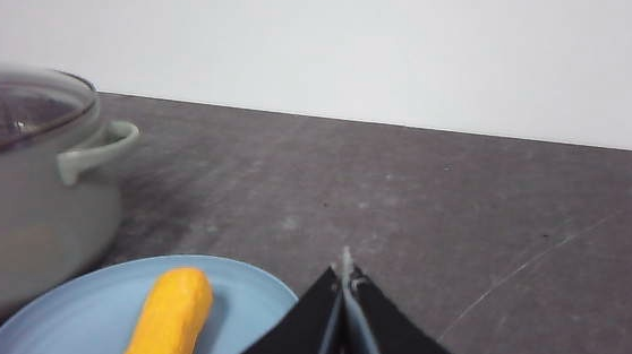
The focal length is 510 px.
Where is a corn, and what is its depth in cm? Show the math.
Location: (168, 321)
Endpoints: (140, 314), (196, 339)
Size in the image = sqrt((196 - 140)^2 + (339 - 314)^2) = 61 px
Actual size ≈ 3.8 cm
Depth = focal length * actual size / size in the image = 510 * 3.8 / 61 = 31.8 cm
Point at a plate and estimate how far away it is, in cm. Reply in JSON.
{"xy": [52, 339], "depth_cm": 33.9}
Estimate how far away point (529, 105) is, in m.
0.723
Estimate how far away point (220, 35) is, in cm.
77.7
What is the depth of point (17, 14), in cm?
83.3
